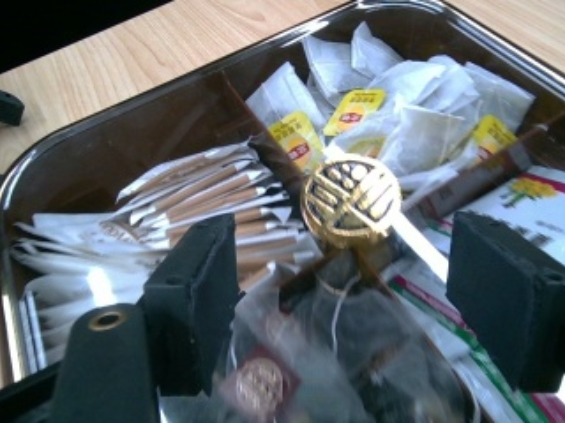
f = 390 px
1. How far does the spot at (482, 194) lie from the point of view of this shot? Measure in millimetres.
Approximately 178 millimetres.
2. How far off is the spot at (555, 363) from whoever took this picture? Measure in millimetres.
The camera is 66 millimetres from the spot at (555, 363).
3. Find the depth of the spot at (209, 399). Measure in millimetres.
The camera is 127 millimetres from the spot at (209, 399).
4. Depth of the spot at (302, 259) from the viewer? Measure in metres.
It's 0.147 metres away.
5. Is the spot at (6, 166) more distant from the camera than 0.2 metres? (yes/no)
yes
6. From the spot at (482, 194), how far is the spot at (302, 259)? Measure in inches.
I get 3.8 inches.
